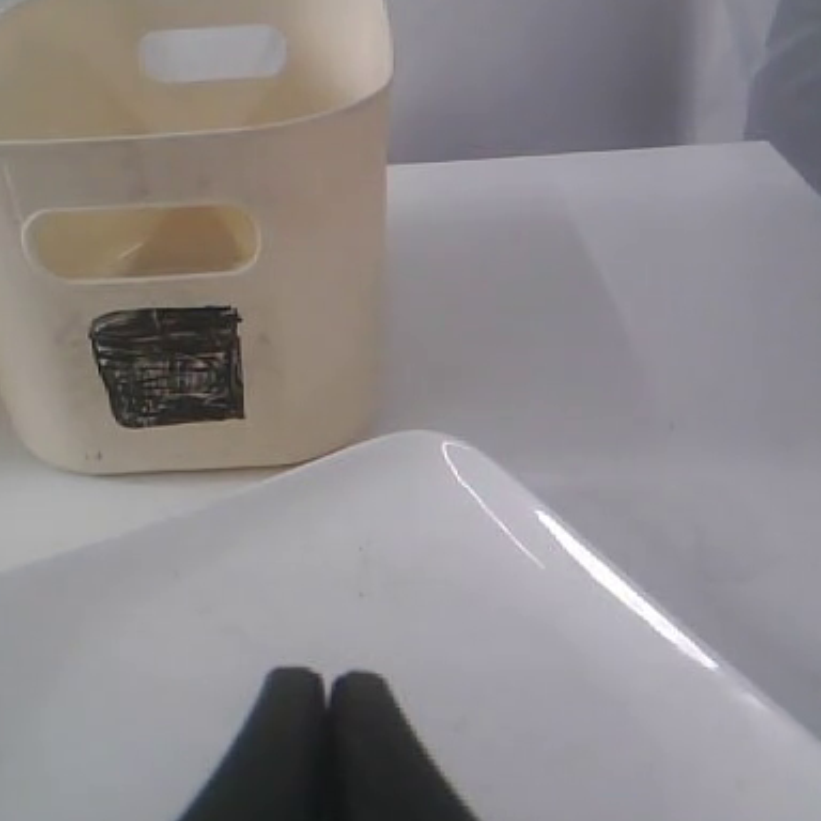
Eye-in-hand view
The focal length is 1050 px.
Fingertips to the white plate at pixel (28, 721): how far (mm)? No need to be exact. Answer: 227 millimetres.
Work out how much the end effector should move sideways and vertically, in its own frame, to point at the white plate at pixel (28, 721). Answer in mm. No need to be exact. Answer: Left: 87 millimetres and down: 116 millimetres.
